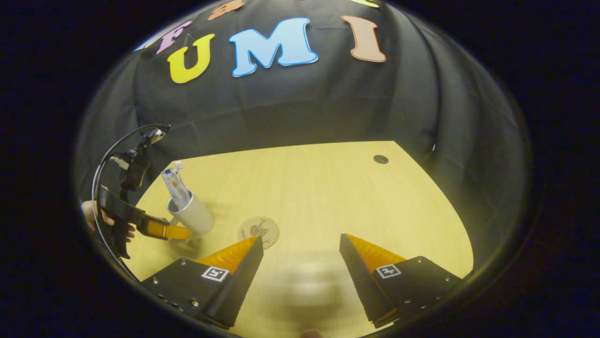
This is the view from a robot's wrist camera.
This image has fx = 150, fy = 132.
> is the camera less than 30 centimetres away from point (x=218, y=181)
no
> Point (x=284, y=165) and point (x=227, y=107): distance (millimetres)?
~433 millimetres
